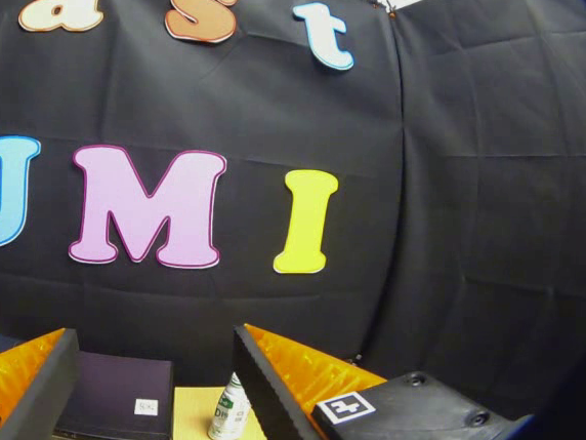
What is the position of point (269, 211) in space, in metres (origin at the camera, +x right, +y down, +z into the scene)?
(-0.062, -0.025, 0.906)

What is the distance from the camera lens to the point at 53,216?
645 mm

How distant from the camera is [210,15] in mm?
797

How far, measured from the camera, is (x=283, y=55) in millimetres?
907

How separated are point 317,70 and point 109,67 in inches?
24.56

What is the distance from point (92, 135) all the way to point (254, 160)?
0.42 m

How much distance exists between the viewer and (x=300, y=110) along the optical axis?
3.080ft

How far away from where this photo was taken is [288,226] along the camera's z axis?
0.94m

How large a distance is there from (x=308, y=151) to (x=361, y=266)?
1.459 ft

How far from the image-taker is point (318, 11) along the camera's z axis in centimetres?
97.2

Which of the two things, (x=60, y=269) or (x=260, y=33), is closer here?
(x=60, y=269)

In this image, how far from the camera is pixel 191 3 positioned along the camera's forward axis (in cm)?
76.6

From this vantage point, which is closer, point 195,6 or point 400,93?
point 195,6

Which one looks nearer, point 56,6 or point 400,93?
point 56,6

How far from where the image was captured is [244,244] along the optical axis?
878mm

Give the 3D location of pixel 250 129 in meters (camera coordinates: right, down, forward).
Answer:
(-0.104, -0.274, 0.865)

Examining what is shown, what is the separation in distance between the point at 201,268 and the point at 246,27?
31.68 inches
